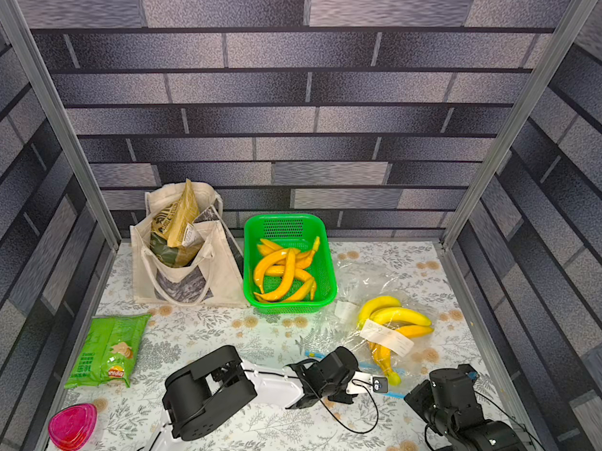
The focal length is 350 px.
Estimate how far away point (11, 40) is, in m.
0.757
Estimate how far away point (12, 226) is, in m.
0.765
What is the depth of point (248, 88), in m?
0.880
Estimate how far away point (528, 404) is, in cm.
90.4
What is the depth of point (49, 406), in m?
0.916
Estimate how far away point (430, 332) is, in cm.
96.5
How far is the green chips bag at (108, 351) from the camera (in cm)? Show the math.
True size ~ 14.5 cm
Edges: (82, 343), (135, 359)
Apparent size = sqrt((135 - 82)**2 + (359 - 343)**2) = 55 px
Distance from the camera = focal length * true size / apparent size = 350 * 14.5 / 55 = 92.3 cm
